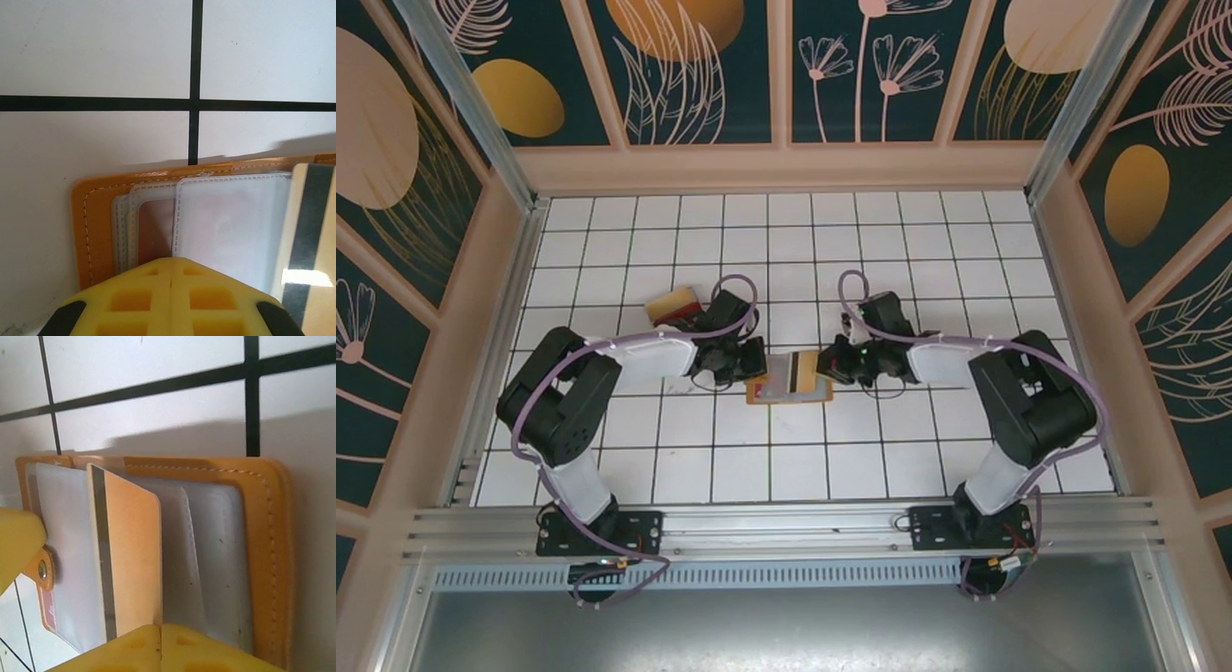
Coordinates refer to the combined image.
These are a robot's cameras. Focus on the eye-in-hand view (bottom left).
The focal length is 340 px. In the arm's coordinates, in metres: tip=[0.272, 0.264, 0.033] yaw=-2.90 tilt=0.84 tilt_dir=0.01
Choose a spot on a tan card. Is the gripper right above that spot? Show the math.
Tan card: at (132, 558)
Where the gripper would land: (199, 620)
Offset right in the image ≈ -0.020 m
Offset up in the image ≈ 0.016 m
Image right, in the arm's axes = (cos(yaw), sin(yaw)) = (cos(-2.90), sin(-2.90)) = (-0.971, -0.239)
Image up, in the arm's axes = (-sin(yaw), cos(yaw)) = (0.239, -0.971)
Move = offset right × image right + offset up × image up = -0.020 × (-0.971, -0.239) + 0.016 × (0.239, -0.971) = (0.023, -0.011) m
Goal = tip + move = (0.272, 0.264) + (0.023, -0.011) = (0.295, 0.253) m
Distance to move = √(0.023² + (-0.011)²) = 0.025 m
Lined up (within 0.02 m)? 0.025 ≥ 0.02, so no
